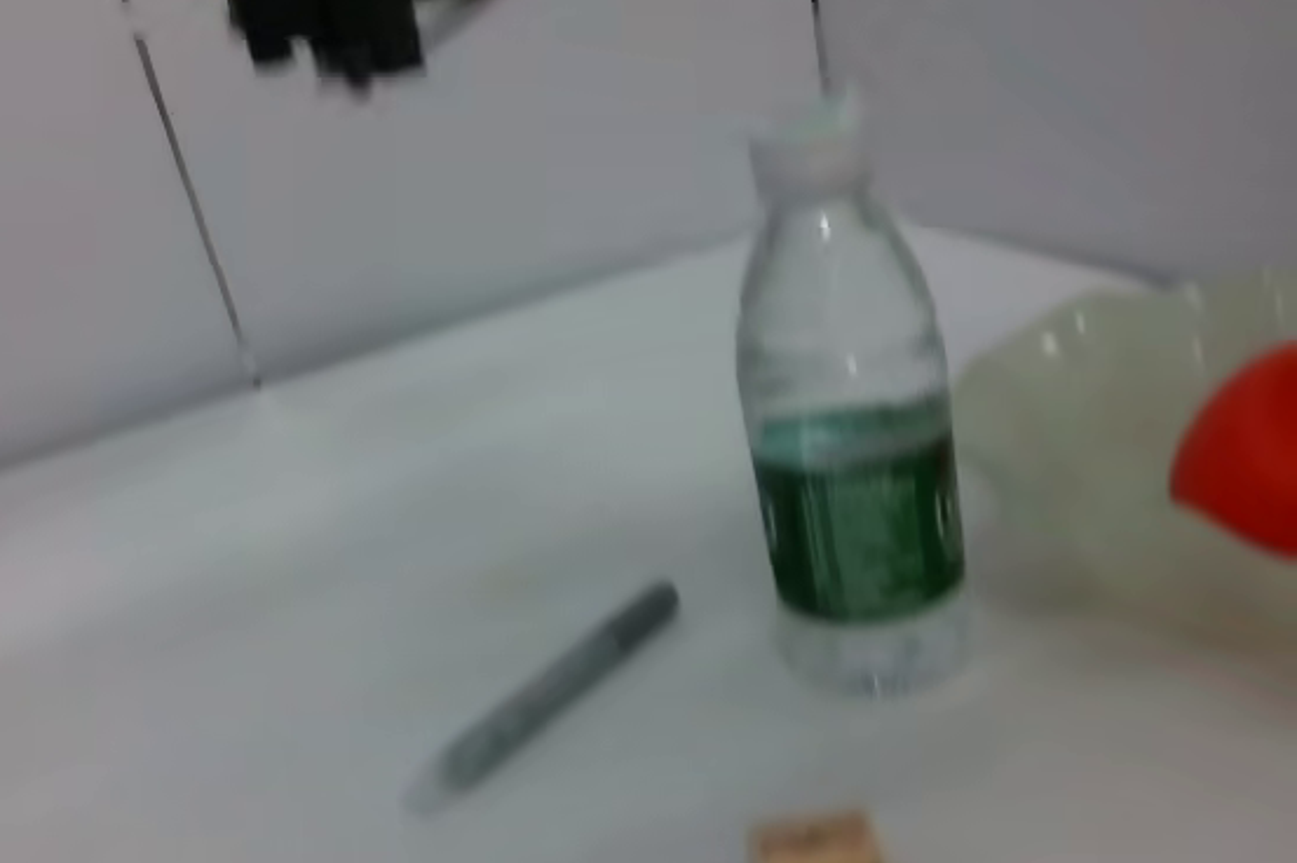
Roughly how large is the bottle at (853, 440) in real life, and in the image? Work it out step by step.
True size ≈ 17.3 cm
Opposite edges: (802, 126), (895, 693)
Apparent size = √((895 - 802)² + (693 - 126)²) = 575 px
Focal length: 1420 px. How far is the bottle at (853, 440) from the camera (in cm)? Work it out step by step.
Distance from the camera = focal length × true size / apparent size = 1420 × 17.3 / 575 = 42.7 cm
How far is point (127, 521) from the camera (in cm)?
71.1
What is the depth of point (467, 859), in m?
0.413
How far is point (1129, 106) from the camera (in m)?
0.685
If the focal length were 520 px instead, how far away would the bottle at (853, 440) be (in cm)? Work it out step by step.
Distance from the camera = focal length × true size / apparent size = 520 × 17.3 / 575 = 15.6 cm
